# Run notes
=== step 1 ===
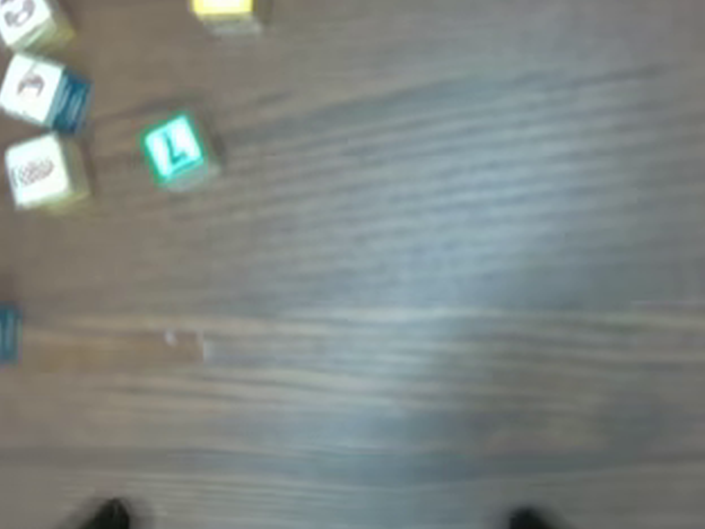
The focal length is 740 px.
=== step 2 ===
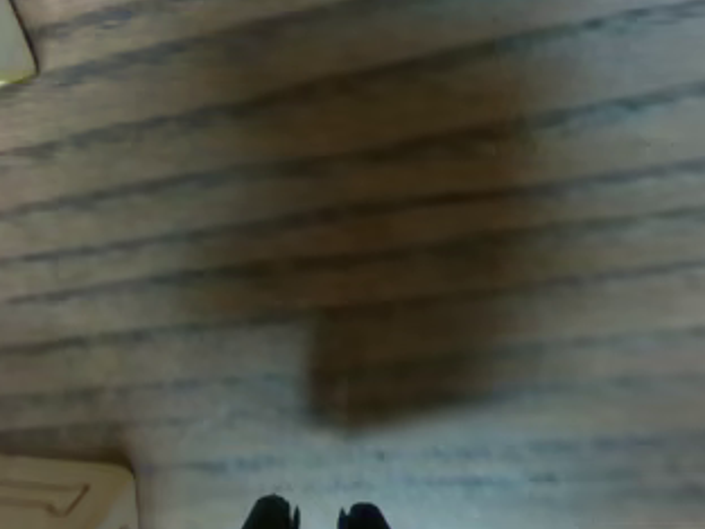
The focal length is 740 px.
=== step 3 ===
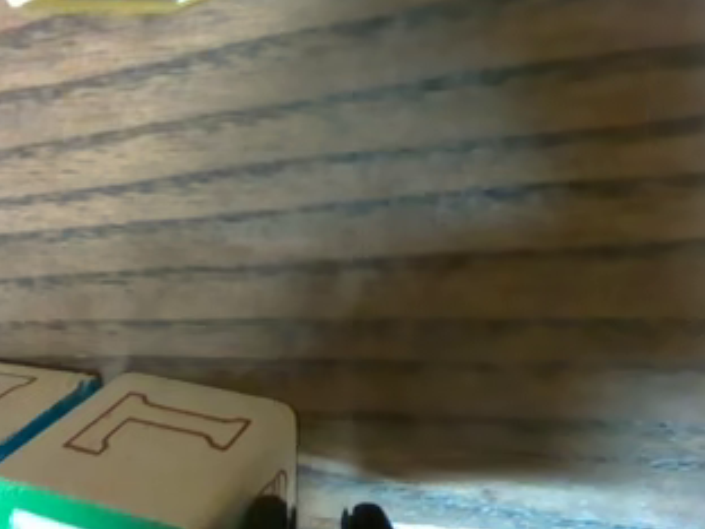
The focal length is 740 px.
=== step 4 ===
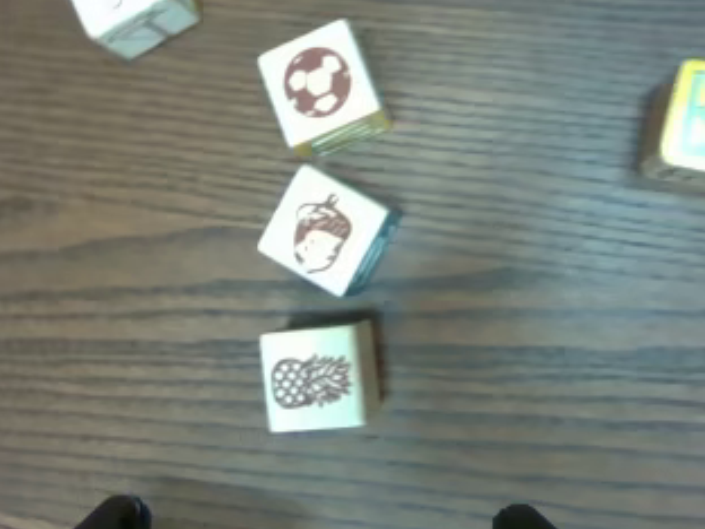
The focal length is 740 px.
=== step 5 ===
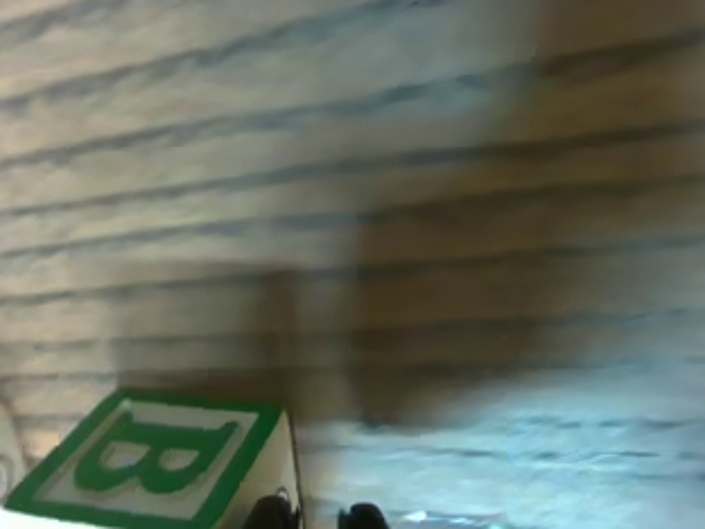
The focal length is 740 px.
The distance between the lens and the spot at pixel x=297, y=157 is 95 mm.
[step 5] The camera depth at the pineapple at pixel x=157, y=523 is 90 mm.
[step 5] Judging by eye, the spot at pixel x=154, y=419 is 109 mm from the camera.
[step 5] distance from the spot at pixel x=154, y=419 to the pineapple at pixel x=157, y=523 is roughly 22 mm
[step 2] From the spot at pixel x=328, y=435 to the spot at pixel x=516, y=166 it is 49 mm.
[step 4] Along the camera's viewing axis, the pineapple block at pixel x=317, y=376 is 219 mm out.
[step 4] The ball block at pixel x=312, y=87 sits 221 mm from the camera.
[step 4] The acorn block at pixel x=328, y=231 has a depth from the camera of 219 mm.
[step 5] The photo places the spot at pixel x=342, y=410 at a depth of 108 mm.
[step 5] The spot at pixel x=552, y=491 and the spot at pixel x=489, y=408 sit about 16 mm from each other.
